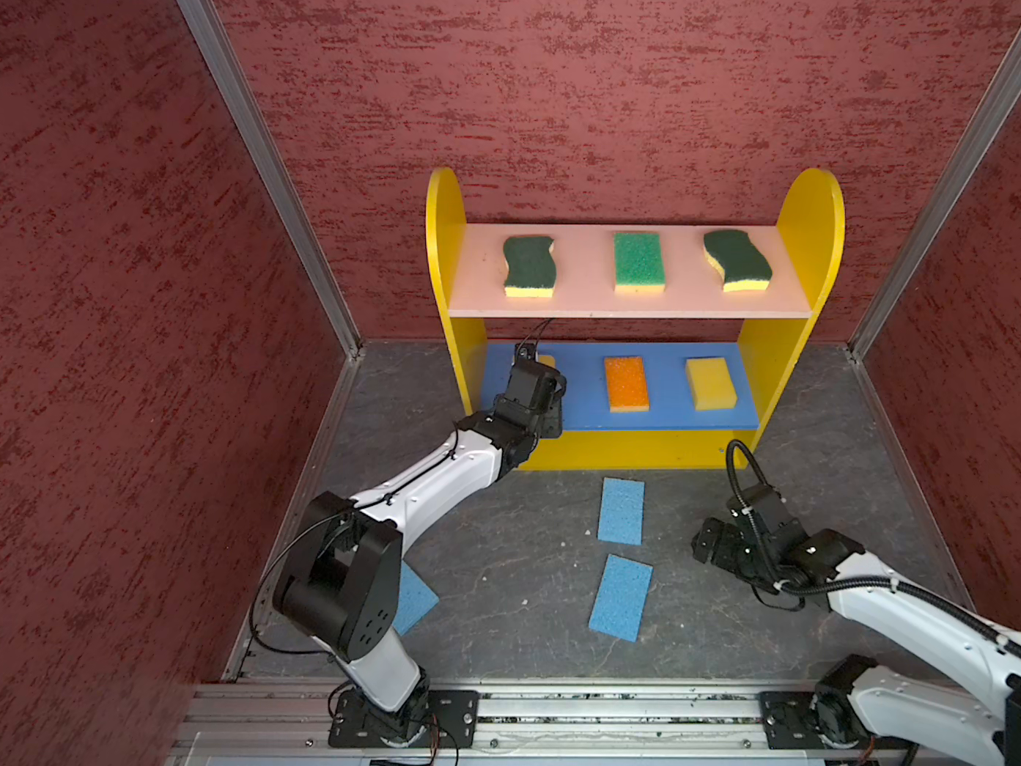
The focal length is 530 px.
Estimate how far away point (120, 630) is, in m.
0.653
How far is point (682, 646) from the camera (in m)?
0.829
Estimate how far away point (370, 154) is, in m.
0.926
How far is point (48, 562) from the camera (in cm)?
56.2
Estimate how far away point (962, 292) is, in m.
0.943
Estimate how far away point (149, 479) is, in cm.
69.2
